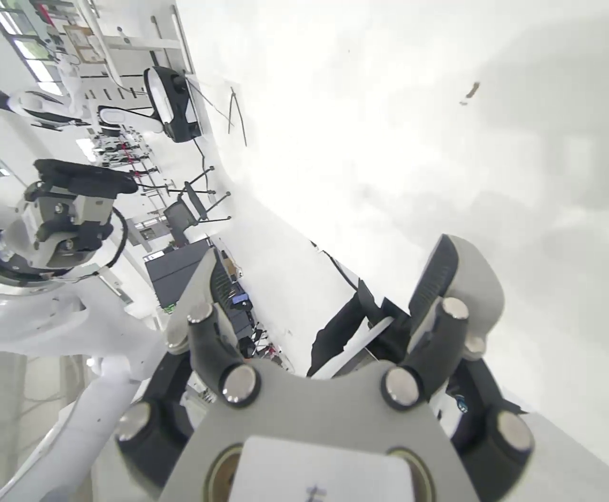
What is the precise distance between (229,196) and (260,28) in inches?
113.93

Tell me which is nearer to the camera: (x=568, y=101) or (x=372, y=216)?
(x=568, y=101)

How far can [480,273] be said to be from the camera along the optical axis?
0.078 metres

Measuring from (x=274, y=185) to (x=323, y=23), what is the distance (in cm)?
21.3

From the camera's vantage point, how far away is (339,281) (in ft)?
5.367

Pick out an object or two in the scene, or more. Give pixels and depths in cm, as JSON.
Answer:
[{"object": "brown scrap", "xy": [474, 89], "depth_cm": 12.0}]

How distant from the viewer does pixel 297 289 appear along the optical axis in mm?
2414

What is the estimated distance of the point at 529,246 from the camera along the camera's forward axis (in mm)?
131

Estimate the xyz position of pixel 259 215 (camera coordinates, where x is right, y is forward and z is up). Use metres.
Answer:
(-0.701, 2.336, 0.217)

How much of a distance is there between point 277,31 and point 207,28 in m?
0.177

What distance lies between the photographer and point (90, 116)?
1.936 metres

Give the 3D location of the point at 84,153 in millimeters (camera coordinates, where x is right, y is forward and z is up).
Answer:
(-4682, 4156, 1603)

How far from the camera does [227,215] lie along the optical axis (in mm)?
3310

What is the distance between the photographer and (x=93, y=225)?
0.650 ft

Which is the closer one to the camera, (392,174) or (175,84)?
(392,174)

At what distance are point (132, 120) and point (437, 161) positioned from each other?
316.5 cm

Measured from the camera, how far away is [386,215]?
203 millimetres

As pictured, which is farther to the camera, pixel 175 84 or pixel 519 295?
pixel 175 84
